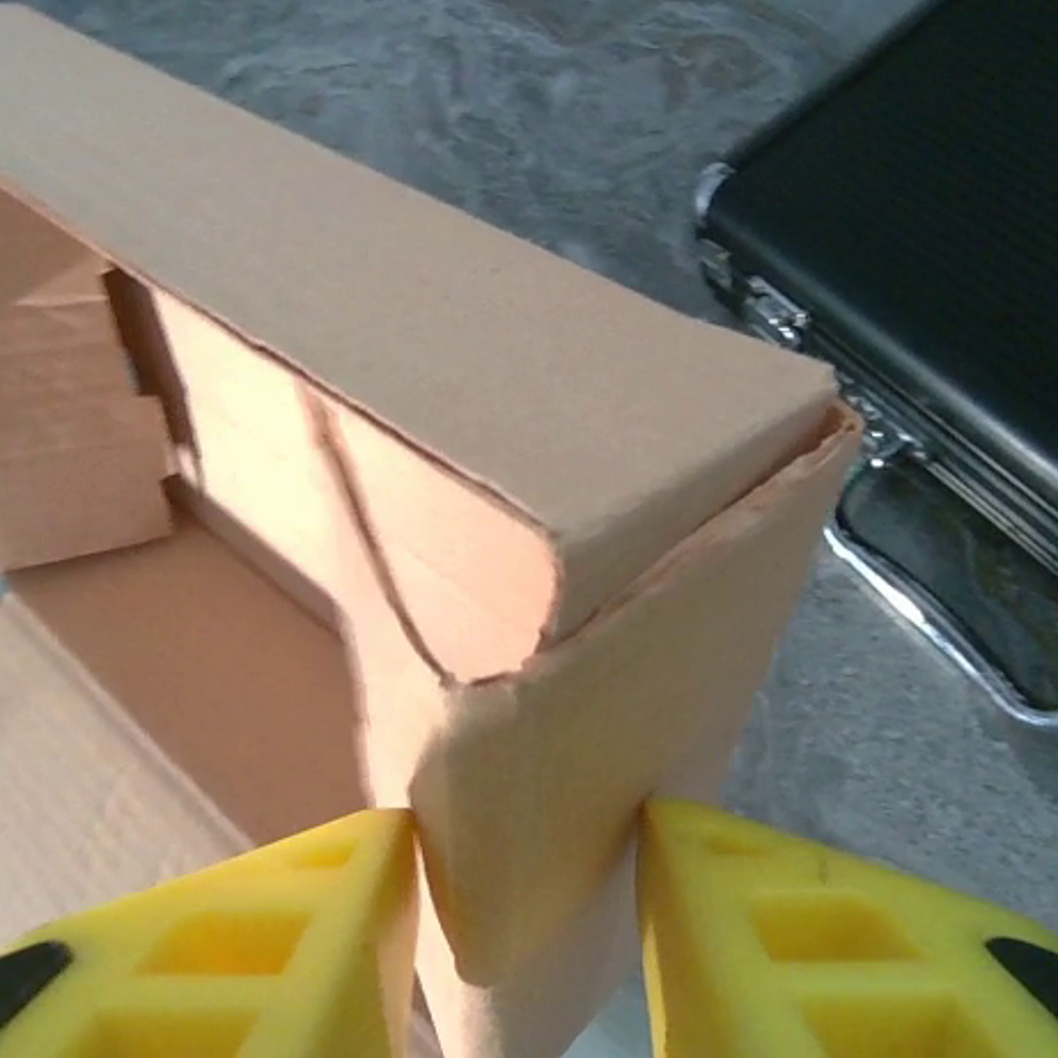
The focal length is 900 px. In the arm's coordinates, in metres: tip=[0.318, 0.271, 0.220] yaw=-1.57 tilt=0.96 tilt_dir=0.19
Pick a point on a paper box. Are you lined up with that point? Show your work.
Paper box: pixel (492, 471)
Going straight down, the gripper lands at: (527, 847)
Gap right in the image ~ 0.010 m (measured parallel to the ground, though from here the point appears left of the landing spot)
Gap up in the image ~ 0.019 m
Image right, in the arm's axes = (cos(yaw), sin(yaw)) = (cos(-1.57), sin(-1.57)) = (0.001, -1.000)
Image up, in the arm's axes = (-sin(yaw), cos(yaw)) = (1.000, 0.001)
Move = gap right * image right + gap up * image up = 0.010 * (0.001, -1.000) + 0.019 * (1.000, 0.001) = (0.019, -0.010) m
New position = tip + move = (0.318, 0.271) + (0.019, -0.010) = (0.337, 0.261) m
Distance to move = sqrt(0.019**2 + (-0.010)**2) = 0.021 m
Lined up (within 0.02 m)? 0.021 >= 0.02, so no
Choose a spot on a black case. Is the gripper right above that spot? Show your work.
Black case: pixel (997, 221)
Going straight down, the gripper lands at: (527, 847)
Gap right in the image ~ 0.112 m
Gap up in the image ~ 0.183 m
Image right, in the arm's axes = (cos(yaw), sin(yaw)) = (cos(-1.57), sin(-1.57)) = (0.001, -1.000)
Image up, in the arm's axes = (-sin(yaw), cos(yaw)) = (1.000, 0.001)
Move = gap right * image right + gap up * image up = 0.112 * (0.001, -1.000) + 0.183 * (1.000, 0.001) = (0.183, -0.112) m
New position = tip + move = (0.318, 0.271) + (0.183, -0.112) = (0.501, 0.159) m
Distance to move = sqrt(0.183**2 + (-0.112)**2) = 0.215 m
Lined up (within 0.02 m)? 0.215 >= 0.02, so no
